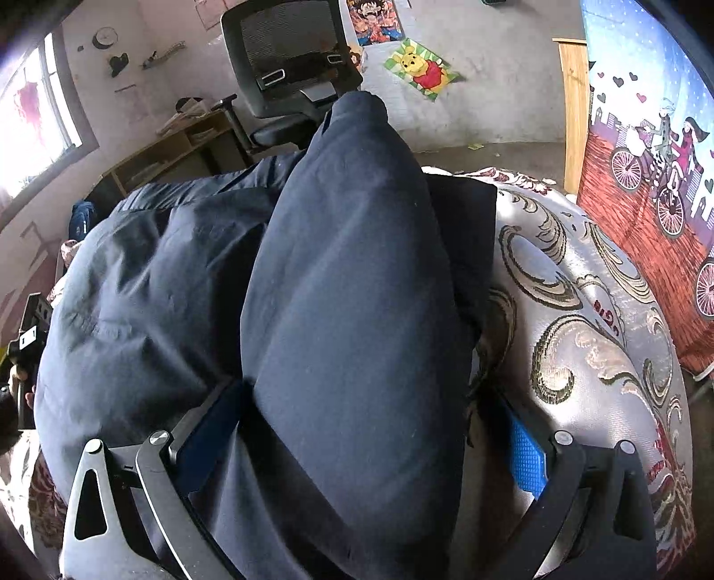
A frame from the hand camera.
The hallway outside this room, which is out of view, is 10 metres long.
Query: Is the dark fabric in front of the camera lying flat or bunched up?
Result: Bunched up
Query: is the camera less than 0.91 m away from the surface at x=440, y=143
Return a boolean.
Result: False
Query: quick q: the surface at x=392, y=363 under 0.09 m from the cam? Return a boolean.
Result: True
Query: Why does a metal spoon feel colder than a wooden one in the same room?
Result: Metal conducts heat away from your hand faster than wood does.
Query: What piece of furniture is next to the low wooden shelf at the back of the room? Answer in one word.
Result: Chair
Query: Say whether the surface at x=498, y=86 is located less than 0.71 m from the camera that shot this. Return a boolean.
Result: False
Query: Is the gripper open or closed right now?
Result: The gripper is open.
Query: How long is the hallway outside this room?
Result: 10 metres
